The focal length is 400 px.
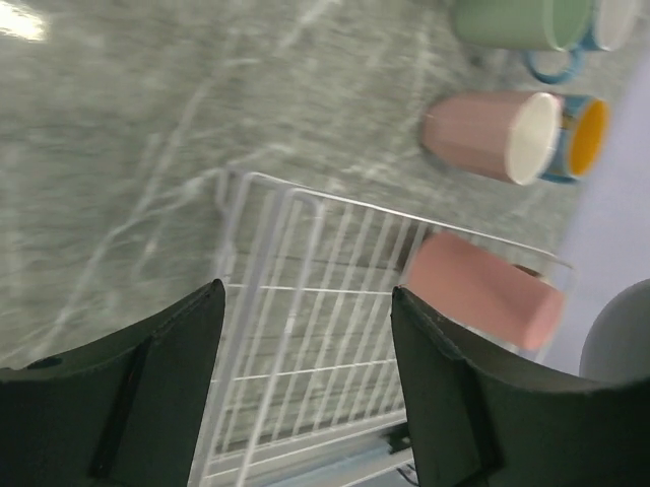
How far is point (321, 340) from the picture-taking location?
1.474 ft

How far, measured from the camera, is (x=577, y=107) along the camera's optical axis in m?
0.394

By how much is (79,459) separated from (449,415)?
6.9cm

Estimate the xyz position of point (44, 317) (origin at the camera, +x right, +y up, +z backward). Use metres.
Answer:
(-0.196, -0.050, -0.275)

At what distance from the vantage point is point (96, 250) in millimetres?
281

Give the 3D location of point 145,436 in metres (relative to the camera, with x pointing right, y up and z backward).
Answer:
(-0.039, -0.042, -0.086)

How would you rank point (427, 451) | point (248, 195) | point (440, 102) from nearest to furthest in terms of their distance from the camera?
point (427, 451) → point (248, 195) → point (440, 102)

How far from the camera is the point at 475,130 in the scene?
362 millimetres

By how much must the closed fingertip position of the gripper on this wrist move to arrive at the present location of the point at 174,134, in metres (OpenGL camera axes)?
(-0.102, 0.098, -0.136)

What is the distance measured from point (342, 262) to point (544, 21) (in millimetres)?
280

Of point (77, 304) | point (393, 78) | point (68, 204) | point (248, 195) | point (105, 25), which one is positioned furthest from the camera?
point (393, 78)

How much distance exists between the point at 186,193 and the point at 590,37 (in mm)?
413

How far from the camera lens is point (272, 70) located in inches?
12.28

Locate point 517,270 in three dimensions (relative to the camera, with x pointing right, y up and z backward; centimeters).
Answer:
(18.2, -2.3, -37.2)

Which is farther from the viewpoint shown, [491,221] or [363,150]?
[491,221]

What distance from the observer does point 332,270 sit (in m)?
0.422

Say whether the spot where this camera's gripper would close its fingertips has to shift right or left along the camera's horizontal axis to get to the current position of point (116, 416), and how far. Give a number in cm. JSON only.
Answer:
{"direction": "left", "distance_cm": 3.3}

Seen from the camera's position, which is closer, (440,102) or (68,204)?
(68,204)

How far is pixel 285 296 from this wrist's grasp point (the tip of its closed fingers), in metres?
0.252

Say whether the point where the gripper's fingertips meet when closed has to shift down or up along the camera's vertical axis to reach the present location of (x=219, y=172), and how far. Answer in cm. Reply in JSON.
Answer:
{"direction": "up", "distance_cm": 7.6}

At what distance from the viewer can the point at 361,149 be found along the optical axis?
0.390 m

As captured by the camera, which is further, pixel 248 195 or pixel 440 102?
pixel 440 102

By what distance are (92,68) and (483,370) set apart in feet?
0.912

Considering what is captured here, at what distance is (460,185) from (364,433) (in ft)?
1.210

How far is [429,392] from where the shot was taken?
0.099 metres

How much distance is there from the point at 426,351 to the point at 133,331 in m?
0.073

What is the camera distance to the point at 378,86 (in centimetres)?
37.7
